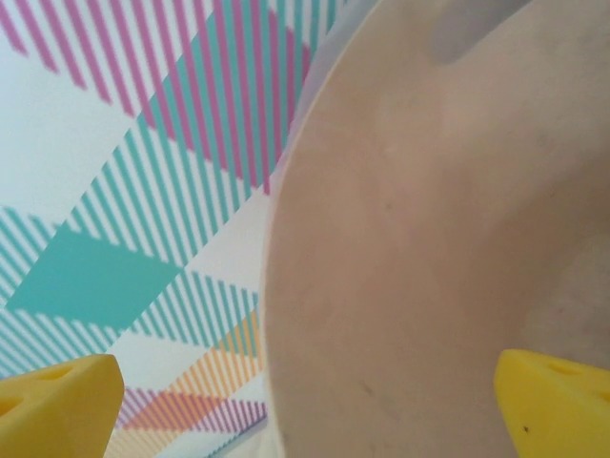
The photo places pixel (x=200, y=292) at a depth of 31.0 cm.
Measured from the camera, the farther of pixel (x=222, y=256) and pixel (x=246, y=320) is pixel (x=246, y=320).
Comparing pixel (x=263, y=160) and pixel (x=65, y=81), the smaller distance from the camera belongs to pixel (x=65, y=81).
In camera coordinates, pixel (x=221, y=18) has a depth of 18.0 cm.
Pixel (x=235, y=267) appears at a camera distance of 30.3 cm.
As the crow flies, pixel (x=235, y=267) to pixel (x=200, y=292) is 3.8 cm.
